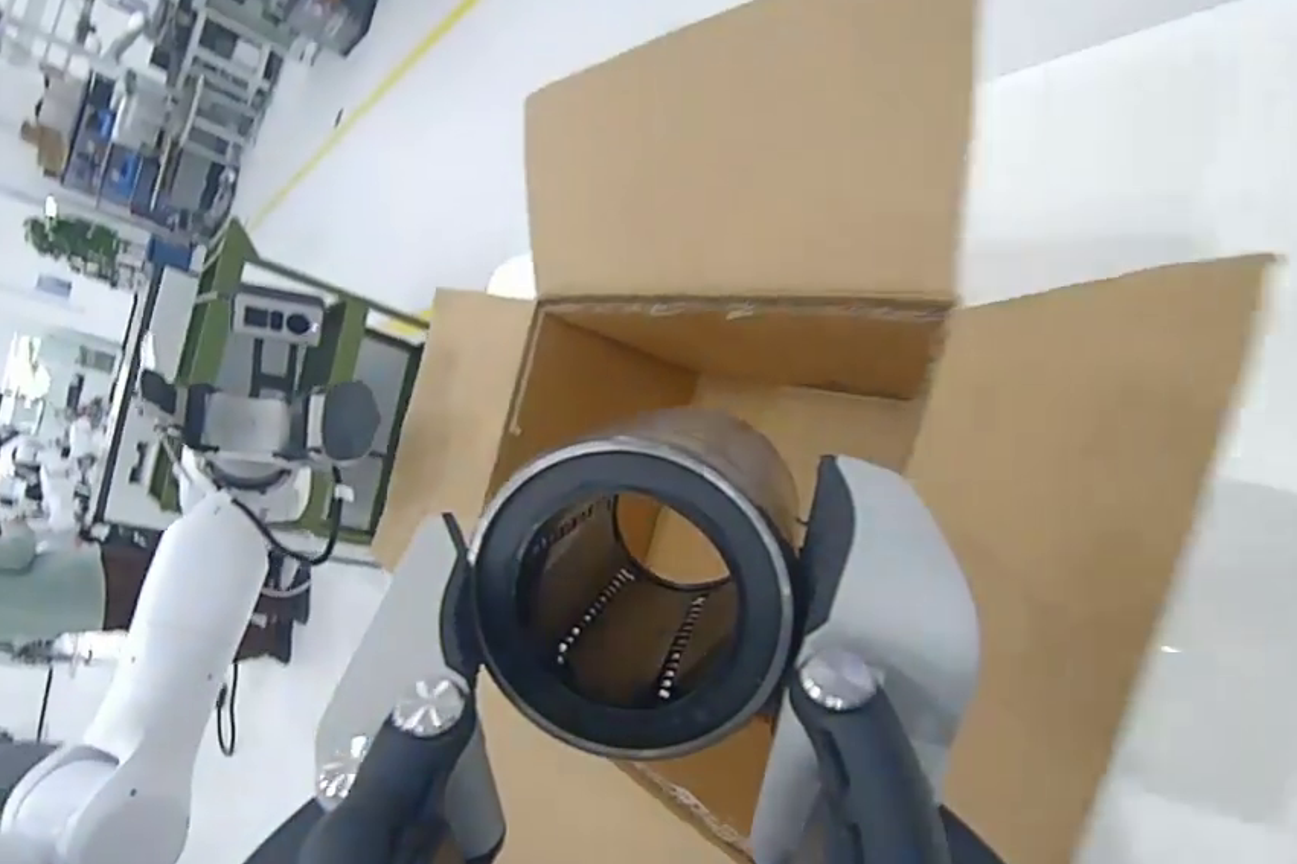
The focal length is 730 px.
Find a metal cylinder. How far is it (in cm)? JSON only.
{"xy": [628, 613], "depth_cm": 14.0}
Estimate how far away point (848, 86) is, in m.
0.263
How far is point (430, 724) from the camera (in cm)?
8.6
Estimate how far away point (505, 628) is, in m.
0.115
